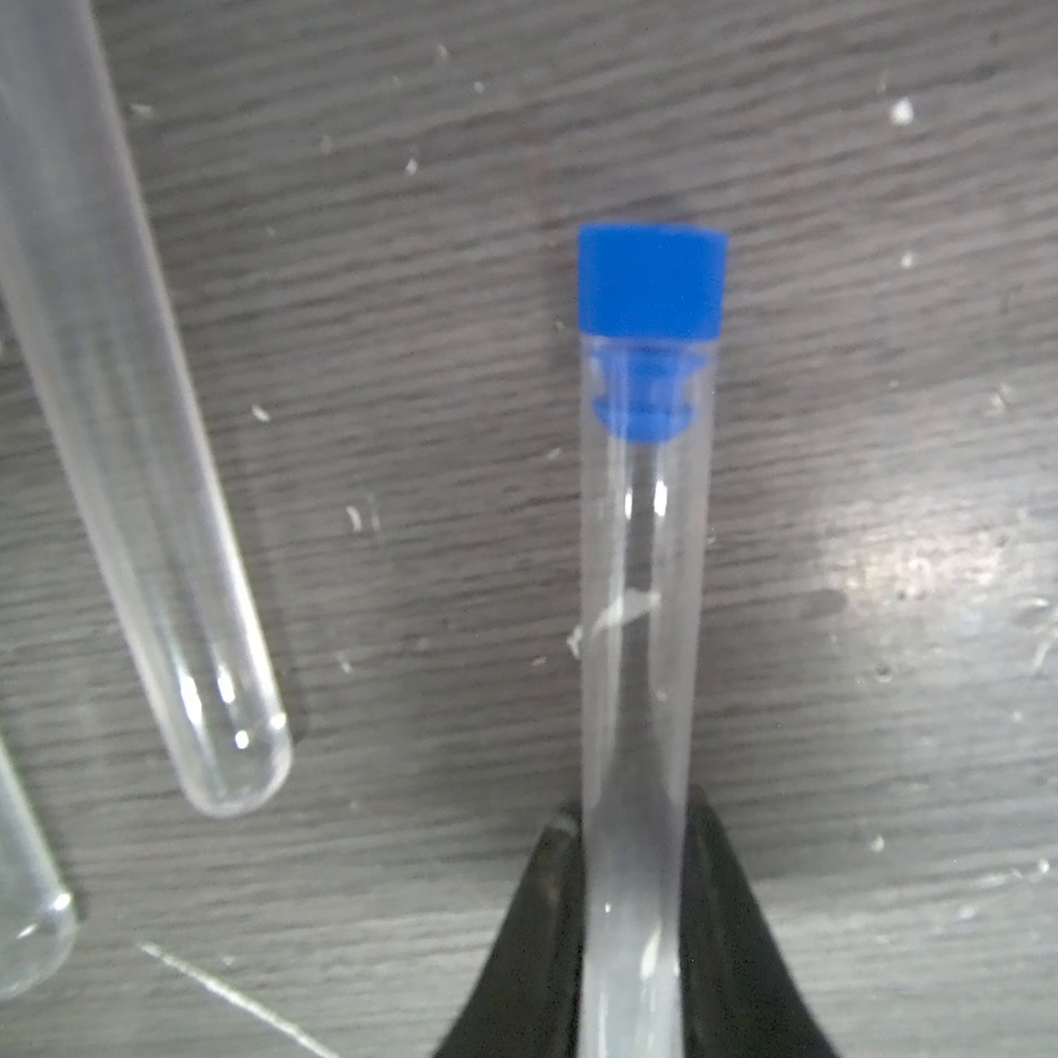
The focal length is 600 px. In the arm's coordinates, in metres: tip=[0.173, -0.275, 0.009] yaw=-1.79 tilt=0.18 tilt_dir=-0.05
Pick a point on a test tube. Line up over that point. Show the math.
Test tube: pixel (7, 41)
Spot straight below the gripper: (616, 848)
Error right in the image ≈ -0.067 m
Error up in the image ≈ 0.102 m
Image right, in the arm's axes = (cos(yaw), sin(yaw)) = (cos(-1.79), sin(-1.79)) = (-0.217, -0.976)
Image up, in the arm's axes = (-sin(yaw), cos(yaw)) = (0.976, -0.217)
Move = error right × image right + error up × image up = -0.067 × (-0.217, -0.976) + 0.102 × (0.976, -0.217) = (0.114, 0.043) m
New position = tip + move = (0.173, -0.275) + (0.114, 0.043) = (0.287, -0.232) m
Distance to move = √(0.114² + 0.043²) = 0.122 m
Lined up already (within 0.02 m)? 0.122 ≥ 0.02, so no
